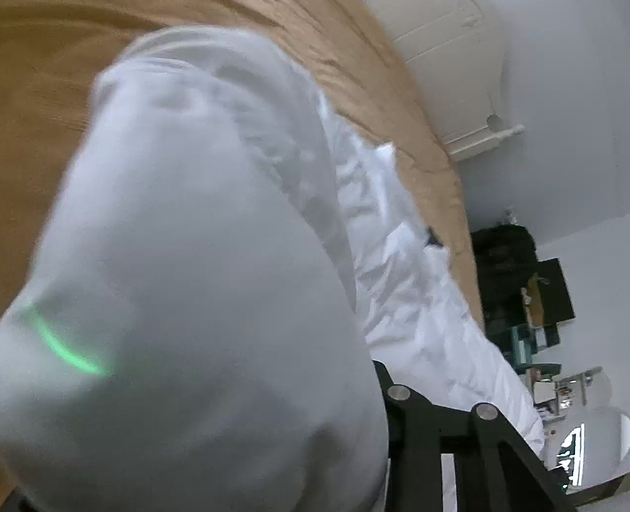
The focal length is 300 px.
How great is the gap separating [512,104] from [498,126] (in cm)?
18.3

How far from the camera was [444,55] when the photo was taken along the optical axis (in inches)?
50.22

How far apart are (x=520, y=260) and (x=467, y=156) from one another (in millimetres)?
708

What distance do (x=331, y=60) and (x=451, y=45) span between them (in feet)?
4.166

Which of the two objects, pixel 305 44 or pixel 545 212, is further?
pixel 545 212

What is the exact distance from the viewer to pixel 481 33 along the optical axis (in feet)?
3.666

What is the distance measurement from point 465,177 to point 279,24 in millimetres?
1806

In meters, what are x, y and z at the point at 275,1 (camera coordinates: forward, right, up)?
(0.405, -0.059, 0.462)

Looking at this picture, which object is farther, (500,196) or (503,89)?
(500,196)

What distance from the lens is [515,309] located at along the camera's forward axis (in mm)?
1540

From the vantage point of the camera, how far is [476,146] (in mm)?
1604

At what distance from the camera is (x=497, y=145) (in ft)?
5.112

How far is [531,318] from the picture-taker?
4.893 feet

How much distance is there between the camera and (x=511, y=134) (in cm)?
149.5

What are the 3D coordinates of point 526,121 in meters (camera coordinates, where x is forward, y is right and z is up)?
(1.420, 1.338, 0.822)

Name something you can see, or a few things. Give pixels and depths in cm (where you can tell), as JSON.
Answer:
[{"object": "white headboard", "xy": [455, 49], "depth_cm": 123.5}, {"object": "tan bed", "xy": [23, 98]}, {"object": "large white quilted duvet", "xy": [205, 298]}]

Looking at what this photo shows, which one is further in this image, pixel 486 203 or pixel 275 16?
pixel 486 203

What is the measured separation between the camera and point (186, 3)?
0.195 metres
